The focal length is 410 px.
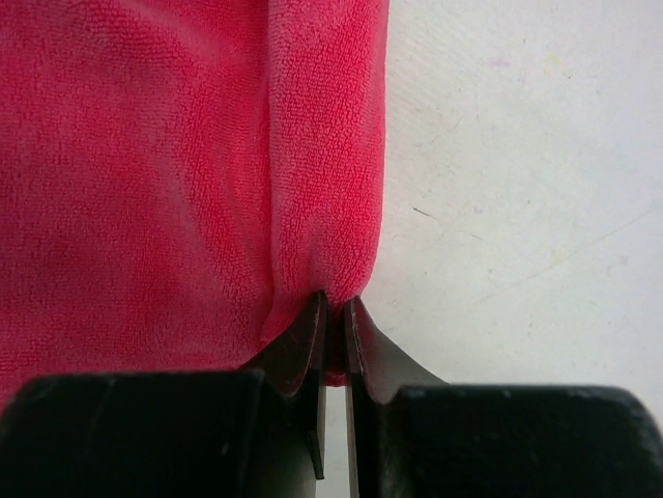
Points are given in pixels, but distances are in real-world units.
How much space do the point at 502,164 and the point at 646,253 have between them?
0.452 ft

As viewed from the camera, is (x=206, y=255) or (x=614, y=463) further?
(x=206, y=255)

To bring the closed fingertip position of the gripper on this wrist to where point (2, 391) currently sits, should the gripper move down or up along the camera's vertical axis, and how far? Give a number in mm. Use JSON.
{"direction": "down", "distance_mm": 27}

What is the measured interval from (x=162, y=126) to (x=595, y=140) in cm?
23.0

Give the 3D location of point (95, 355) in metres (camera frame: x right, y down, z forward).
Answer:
(-0.086, 0.035, 0.142)

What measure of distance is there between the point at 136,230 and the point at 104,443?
12.3cm

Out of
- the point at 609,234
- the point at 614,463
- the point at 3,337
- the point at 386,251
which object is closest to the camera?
the point at 614,463

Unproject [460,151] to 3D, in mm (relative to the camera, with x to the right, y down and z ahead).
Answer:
(58, -50, 197)

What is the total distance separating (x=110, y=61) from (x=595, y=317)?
28.2 centimetres

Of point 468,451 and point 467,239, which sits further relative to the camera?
point 467,239

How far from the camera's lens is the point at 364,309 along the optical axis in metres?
0.127

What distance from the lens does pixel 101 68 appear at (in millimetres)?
128

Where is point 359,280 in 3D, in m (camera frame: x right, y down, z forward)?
(0.007, 0.009, 0.140)

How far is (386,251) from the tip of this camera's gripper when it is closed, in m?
0.049

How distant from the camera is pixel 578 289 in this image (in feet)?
0.795

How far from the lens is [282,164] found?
13.4 centimetres

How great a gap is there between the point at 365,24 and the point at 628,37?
191 mm

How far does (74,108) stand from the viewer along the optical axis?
0.418 feet

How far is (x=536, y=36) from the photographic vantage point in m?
0.207

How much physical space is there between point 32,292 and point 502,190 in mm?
206

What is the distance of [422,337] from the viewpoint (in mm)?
201

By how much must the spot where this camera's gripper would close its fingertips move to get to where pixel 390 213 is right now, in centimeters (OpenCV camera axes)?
(2.4, -3.7, 3.7)

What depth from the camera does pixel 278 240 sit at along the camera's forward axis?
137mm

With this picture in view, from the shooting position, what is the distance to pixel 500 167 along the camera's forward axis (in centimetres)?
20.8

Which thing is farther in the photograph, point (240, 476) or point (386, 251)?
point (386, 251)

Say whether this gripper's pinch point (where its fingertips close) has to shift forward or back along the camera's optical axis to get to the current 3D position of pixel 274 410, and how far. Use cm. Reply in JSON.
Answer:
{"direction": "back", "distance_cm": 10.5}

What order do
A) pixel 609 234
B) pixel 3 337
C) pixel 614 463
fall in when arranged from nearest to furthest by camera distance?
pixel 614 463, pixel 3 337, pixel 609 234
